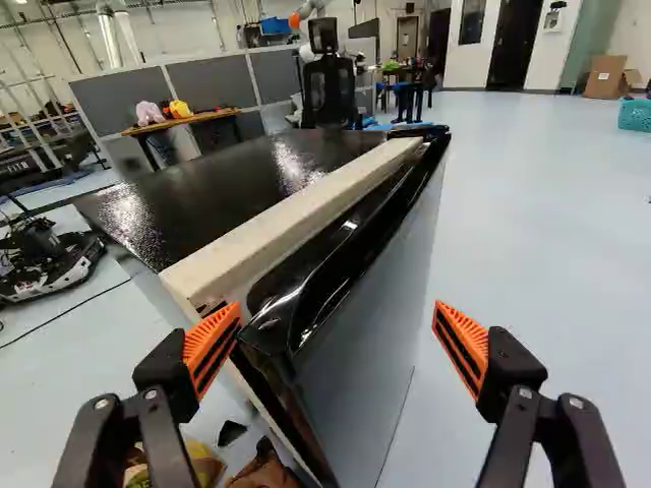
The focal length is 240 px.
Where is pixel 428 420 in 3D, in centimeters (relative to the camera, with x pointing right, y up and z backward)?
(28.4, -50.9, -73.5)

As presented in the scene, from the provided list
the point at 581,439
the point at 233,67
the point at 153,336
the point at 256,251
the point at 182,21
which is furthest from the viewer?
the point at 182,21

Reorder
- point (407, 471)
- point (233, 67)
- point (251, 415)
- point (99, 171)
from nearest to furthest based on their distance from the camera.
point (407, 471) < point (251, 415) < point (233, 67) < point (99, 171)

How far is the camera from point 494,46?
5318 mm

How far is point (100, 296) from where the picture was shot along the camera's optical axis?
142.4cm

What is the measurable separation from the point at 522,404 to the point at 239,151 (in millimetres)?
503

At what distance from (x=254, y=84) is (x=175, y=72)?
0.768 metres

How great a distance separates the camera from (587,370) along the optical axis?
0.792 m

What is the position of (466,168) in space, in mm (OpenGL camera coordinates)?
(1242, 809, -2298)

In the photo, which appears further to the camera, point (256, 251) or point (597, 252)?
point (597, 252)

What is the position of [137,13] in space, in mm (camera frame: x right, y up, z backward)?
(-4456, 5412, -5198)

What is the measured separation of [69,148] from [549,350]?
6.201 metres

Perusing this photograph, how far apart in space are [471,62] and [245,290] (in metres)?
8.118

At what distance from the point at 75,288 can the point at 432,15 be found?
30.752ft

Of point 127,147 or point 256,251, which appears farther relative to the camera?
point 127,147

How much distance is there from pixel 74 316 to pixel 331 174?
181.4 centimetres

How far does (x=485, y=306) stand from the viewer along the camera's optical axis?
104.3 centimetres

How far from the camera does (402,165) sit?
0.353 meters

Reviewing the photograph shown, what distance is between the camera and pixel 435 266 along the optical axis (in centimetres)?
126.9

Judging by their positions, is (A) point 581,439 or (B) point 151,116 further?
(B) point 151,116

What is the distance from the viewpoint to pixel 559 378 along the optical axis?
30.76 inches

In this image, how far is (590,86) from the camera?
13.325 feet

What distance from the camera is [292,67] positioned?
2819mm
